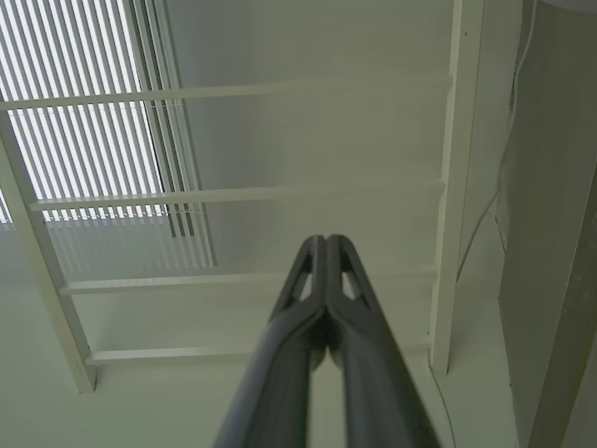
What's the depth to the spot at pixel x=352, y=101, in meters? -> 0.974 meters
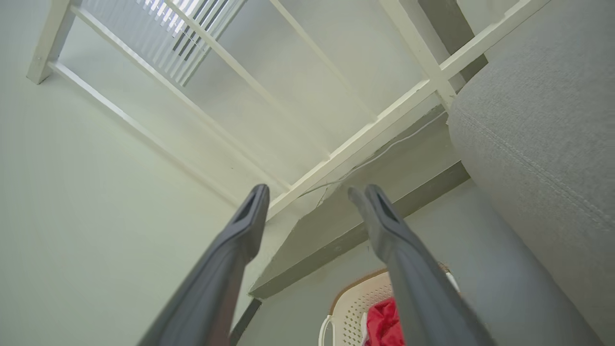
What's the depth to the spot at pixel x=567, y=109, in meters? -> 0.227 meters
